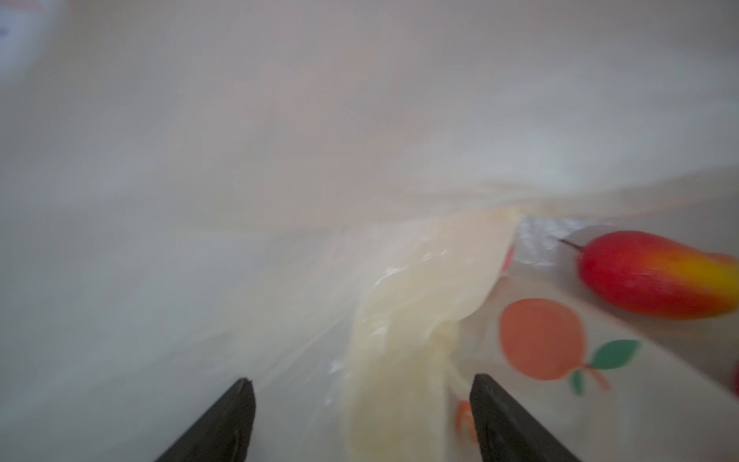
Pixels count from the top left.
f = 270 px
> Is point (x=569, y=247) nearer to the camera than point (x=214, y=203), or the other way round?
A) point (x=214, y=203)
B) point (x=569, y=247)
B)
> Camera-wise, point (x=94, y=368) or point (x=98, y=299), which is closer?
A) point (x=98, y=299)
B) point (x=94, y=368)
B)
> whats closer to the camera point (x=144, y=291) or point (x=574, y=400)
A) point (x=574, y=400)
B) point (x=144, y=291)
A)
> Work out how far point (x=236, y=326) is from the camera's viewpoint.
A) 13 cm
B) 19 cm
B)
